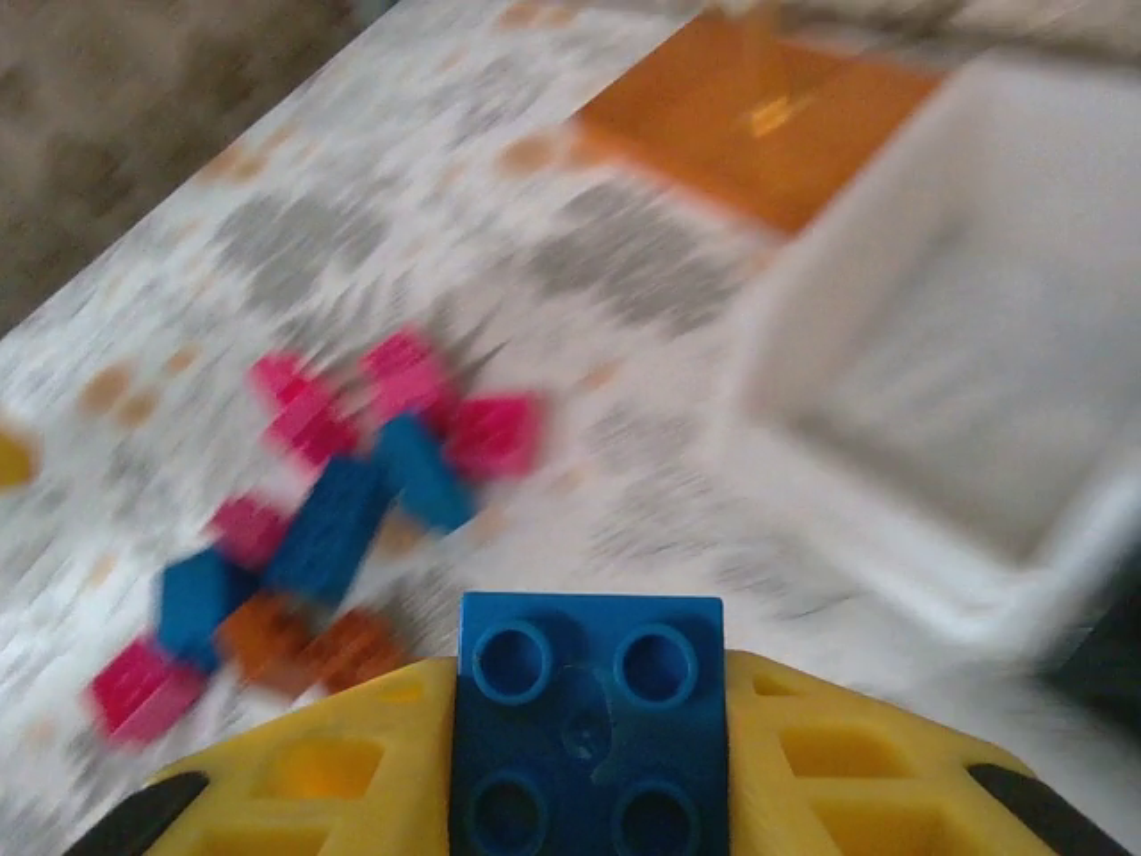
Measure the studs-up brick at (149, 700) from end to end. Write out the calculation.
Real span ≈ 3.8 cm
Opposite edges: (108, 663), (174, 723)
Apparent span = √((174 - 108)² + (723 - 663)²) = 89 px
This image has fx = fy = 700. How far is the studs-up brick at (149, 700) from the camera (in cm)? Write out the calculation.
Distance from the camera = focal length · real span / apparent span = 700 · 3.8 / 89 = 29.9 cm
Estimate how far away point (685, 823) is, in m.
0.07
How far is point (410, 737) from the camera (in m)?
0.07
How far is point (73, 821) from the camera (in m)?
0.28
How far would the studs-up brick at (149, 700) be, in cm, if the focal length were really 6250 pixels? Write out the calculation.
Distance from the camera = focal length · real span / apparent span = 6250 · 3.8 / 89 = 266.9 cm
